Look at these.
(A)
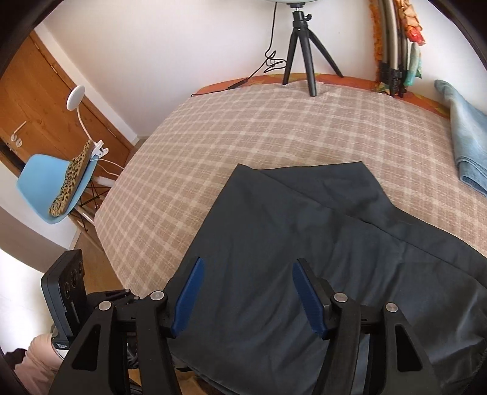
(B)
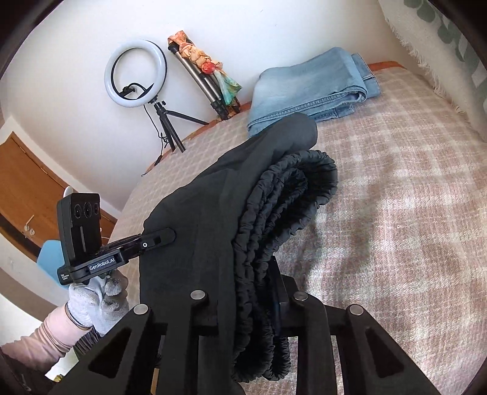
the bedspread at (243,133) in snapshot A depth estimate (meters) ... 0.33
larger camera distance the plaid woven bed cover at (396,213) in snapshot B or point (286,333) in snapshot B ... plaid woven bed cover at (396,213) in snapshot B
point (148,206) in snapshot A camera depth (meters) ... 0.34
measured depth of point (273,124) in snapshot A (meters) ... 0.31
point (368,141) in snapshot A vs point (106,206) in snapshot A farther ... point (106,206) in snapshot A
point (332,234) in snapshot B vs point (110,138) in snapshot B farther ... point (110,138) in snapshot B
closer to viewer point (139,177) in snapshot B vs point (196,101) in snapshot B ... point (196,101) in snapshot B
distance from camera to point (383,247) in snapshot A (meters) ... 0.15
